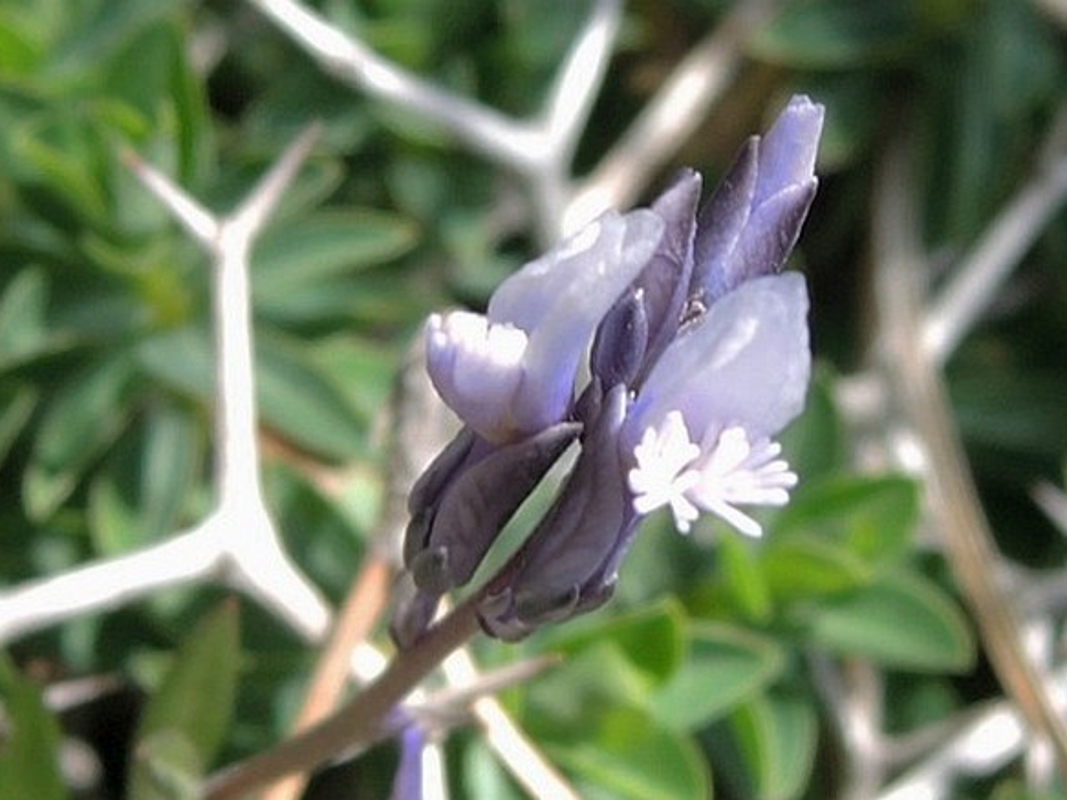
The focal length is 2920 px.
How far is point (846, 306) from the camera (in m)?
0.165
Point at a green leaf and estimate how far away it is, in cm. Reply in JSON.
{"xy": [19, 791], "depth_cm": 12.8}
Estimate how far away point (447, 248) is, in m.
0.152
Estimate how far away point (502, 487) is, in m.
0.089
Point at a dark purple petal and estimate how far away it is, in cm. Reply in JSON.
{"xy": [570, 539], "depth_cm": 8.9}
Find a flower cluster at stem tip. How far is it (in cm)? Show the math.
Position in the image: (641, 392)
Opposite edges: (405, 645), (822, 112)
Apparent size = √((822 - 405)² + (645 - 112)²) = 677 px
Physical size ≈ 2.0 cm
Depth = focal length × physical size / apparent size = 2920 × 2.0 / 677 = 8.6 cm
